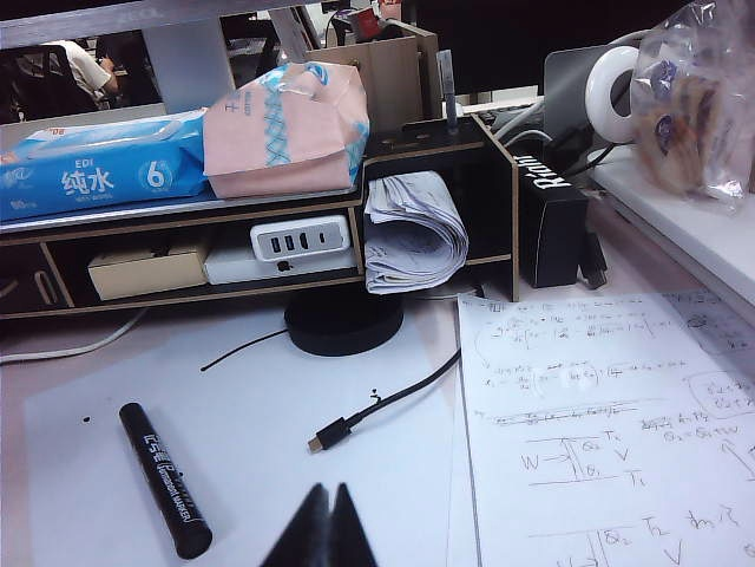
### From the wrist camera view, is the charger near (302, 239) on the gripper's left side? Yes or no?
Yes.

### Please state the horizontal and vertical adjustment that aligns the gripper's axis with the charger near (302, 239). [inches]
Go 2.5in left and 4.5in down.

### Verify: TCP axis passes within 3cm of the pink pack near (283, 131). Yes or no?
No.

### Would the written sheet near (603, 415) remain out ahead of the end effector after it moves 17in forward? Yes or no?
No.

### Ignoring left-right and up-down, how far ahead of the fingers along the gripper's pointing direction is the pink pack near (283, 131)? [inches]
Around 13.1in forward.

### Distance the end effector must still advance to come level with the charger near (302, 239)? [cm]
32.0cm or so.

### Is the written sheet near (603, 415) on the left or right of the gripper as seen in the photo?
Pretty sure it's right.

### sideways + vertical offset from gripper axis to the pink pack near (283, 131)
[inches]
You'd move 2.9in left and 1.2in down.

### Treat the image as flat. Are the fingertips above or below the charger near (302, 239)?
In the image, the fingertips are below the charger near (302, 239).

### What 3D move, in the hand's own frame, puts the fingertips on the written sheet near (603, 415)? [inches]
Shift 5.5in right, 6.2in down and 7.0in forward.

